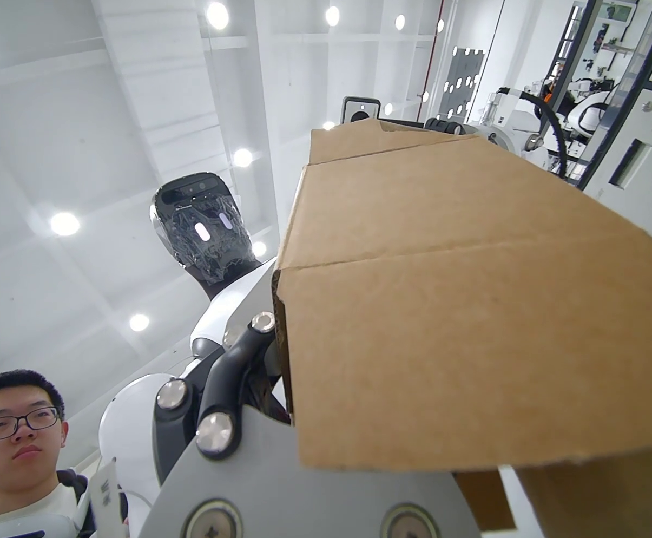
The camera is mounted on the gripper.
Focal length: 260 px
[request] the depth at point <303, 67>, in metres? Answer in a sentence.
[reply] The depth of point <303, 67> is 3.855 metres.
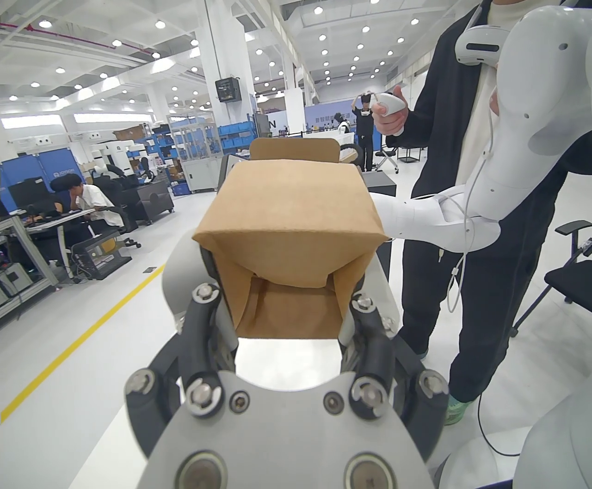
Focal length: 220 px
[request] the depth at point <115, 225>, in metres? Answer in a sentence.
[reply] The depth of point <115, 225> is 2.743 metres.
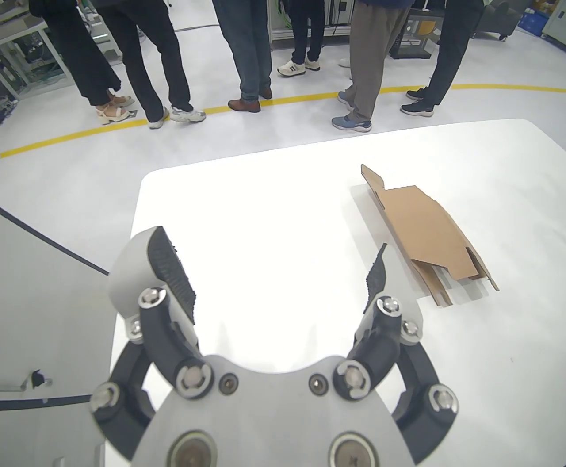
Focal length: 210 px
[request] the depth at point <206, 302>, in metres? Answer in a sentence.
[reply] The depth of point <206, 302> is 0.291 metres.
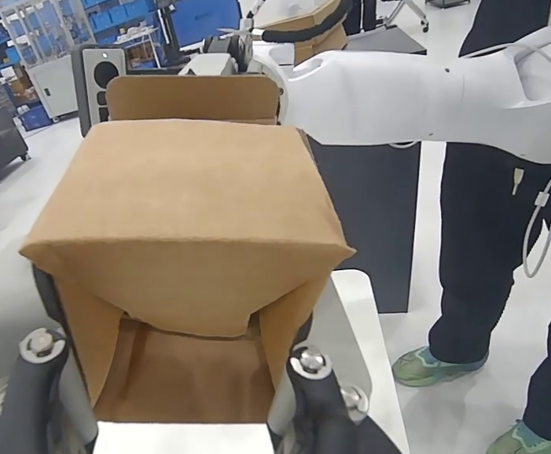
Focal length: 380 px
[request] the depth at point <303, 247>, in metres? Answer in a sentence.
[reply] The depth of point <303, 247> is 0.095 metres.
